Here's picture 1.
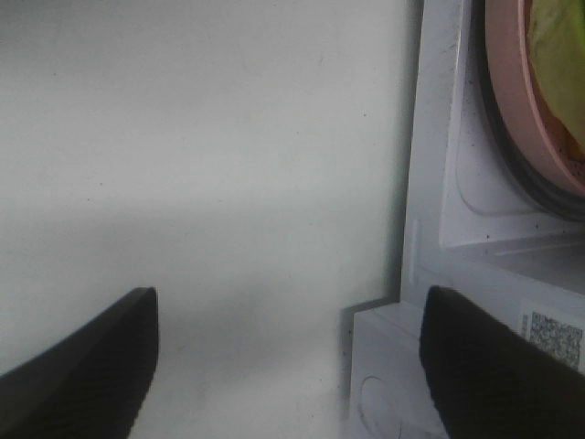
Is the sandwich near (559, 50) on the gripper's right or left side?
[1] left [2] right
2
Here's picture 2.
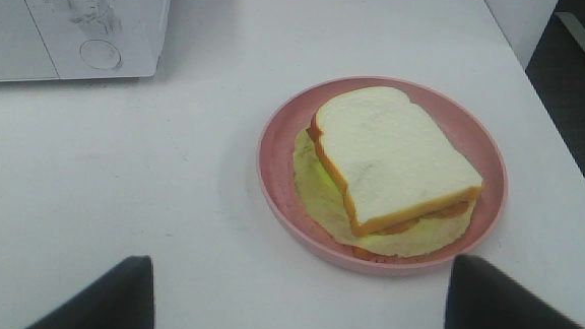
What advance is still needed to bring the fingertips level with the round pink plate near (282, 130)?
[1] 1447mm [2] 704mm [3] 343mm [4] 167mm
3
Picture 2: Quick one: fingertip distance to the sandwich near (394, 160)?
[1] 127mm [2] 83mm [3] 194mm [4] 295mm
4
